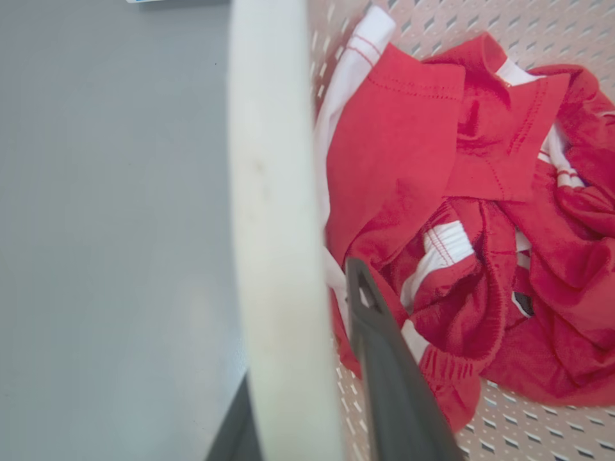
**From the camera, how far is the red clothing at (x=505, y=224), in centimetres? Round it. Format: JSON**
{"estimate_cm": 16}

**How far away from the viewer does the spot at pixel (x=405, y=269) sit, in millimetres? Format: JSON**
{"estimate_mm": 158}

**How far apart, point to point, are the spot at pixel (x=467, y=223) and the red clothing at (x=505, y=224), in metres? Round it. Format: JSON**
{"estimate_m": 0.03}

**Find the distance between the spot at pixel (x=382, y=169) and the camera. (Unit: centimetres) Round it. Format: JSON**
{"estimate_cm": 14}

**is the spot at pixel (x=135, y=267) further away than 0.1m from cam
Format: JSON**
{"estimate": true}

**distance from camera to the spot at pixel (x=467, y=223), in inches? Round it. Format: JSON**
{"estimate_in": 6}

